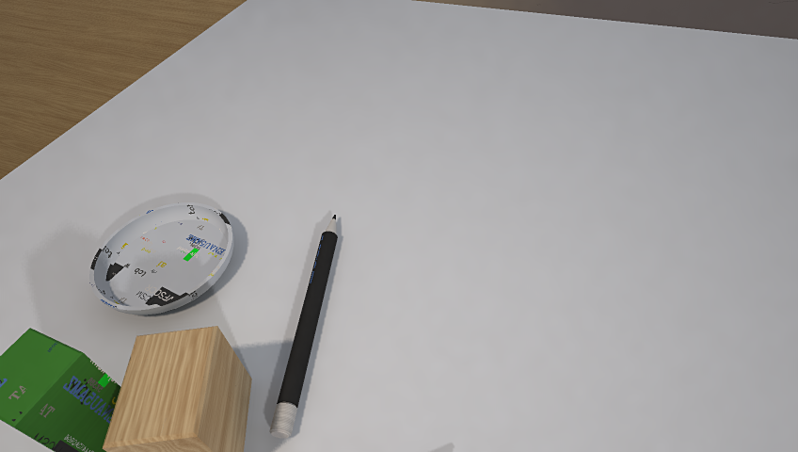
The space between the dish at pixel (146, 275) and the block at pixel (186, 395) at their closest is 4.4 cm.
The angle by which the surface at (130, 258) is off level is 0°.
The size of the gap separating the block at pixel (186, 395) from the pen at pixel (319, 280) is 1.2 cm.
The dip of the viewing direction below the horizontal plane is 47°.
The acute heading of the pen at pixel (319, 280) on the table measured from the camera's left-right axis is 85°.
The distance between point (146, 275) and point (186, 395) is 12.8 cm.
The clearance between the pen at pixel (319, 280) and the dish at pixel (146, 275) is 4.9 cm.
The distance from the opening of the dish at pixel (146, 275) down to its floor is 1.0 cm.
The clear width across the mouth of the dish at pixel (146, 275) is 7.5 cm.
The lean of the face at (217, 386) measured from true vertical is 0°.
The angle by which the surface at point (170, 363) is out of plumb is 90°.
